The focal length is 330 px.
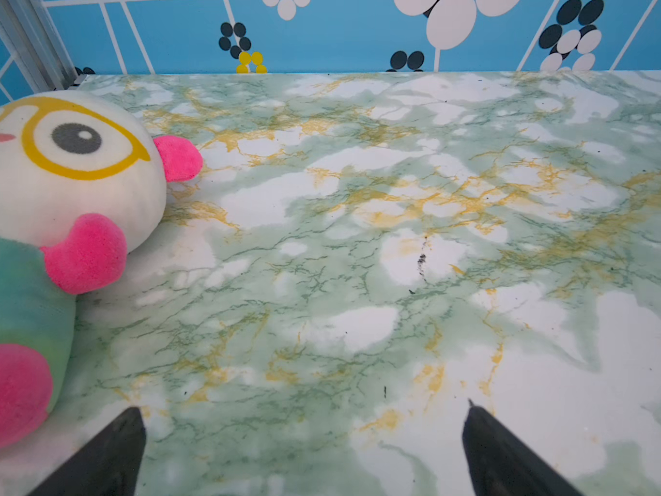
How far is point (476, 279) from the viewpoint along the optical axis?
0.214 m

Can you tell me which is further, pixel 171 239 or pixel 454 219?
pixel 454 219

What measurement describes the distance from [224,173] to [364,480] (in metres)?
0.214

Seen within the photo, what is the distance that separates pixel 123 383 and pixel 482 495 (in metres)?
0.160

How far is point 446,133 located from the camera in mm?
308

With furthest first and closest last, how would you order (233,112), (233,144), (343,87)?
(343,87), (233,112), (233,144)

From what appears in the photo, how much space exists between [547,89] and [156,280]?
0.421 m

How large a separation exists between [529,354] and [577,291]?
5.9 centimetres

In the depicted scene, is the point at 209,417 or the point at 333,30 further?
the point at 333,30

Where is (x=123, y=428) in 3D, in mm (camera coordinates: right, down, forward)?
(-54, 44, 82)

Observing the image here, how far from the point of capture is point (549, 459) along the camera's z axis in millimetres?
159

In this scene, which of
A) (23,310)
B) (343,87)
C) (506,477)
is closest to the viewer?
(506,477)

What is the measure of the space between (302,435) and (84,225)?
0.138m

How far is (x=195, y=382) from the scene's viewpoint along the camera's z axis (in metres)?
0.163

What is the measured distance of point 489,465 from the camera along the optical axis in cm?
8.8

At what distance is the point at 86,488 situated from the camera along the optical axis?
0.225 ft

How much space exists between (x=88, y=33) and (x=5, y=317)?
0.375 m

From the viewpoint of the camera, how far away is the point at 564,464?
0.158m

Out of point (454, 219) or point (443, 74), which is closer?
point (454, 219)

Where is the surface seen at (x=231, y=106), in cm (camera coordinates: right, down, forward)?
(-10.1, -13.5, 31.8)

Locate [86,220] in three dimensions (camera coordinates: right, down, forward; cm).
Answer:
(-11.5, -1.2, 14.3)

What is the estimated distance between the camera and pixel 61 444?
14.3cm

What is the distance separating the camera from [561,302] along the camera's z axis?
0.208 meters
